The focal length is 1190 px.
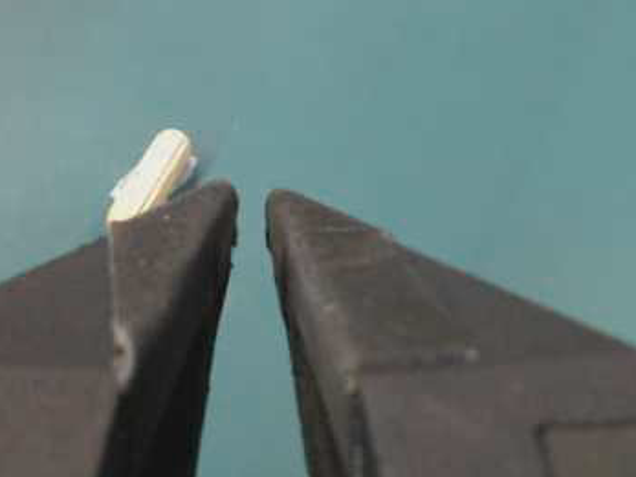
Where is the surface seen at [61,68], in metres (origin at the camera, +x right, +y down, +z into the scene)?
(-0.053, -0.035, 0.245)

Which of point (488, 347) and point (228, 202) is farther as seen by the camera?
point (228, 202)

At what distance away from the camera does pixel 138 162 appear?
237 millimetres

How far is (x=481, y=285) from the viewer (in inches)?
4.40

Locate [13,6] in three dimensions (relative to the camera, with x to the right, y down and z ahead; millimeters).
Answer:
(-65, -50, 251)

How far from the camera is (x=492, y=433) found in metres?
0.08

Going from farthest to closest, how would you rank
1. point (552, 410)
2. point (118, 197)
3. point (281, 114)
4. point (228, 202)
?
1. point (281, 114)
2. point (118, 197)
3. point (228, 202)
4. point (552, 410)

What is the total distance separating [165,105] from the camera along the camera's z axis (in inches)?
9.71

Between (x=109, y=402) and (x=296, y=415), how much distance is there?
0.431 feet

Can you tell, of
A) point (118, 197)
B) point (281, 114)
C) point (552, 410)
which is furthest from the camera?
point (281, 114)

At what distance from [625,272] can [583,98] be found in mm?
46

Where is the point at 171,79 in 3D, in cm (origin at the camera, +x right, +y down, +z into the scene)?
(-3.1, -3.4, 25.0)

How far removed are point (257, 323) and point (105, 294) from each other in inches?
4.66

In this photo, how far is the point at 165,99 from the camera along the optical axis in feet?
0.81

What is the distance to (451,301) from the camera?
0.10 meters

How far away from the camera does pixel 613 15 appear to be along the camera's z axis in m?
0.29

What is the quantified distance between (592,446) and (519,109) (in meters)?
0.20

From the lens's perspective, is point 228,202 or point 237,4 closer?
point 228,202

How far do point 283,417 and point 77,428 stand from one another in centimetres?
13.3

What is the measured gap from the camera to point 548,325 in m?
0.10

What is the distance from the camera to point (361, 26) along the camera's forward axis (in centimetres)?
27.1

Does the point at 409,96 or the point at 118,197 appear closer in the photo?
the point at 118,197

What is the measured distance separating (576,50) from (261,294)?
10.6 cm
